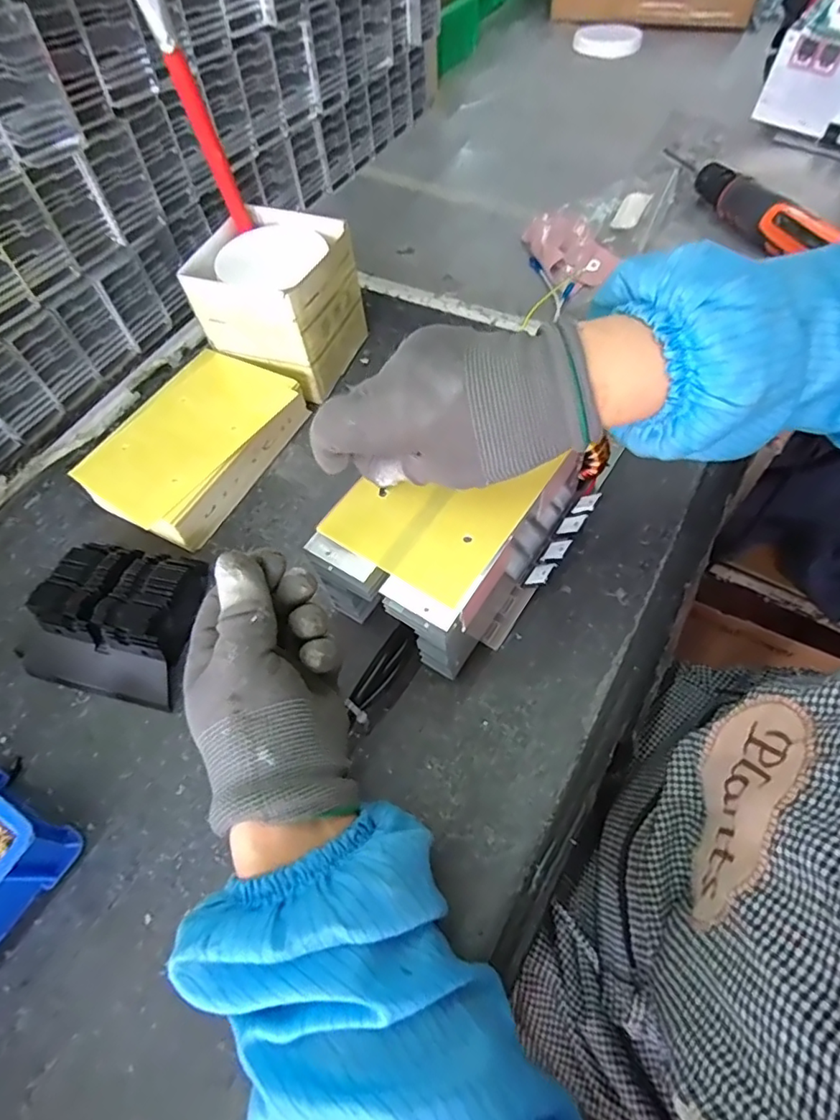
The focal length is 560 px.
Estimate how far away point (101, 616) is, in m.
0.38
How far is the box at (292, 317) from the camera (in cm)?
50.9
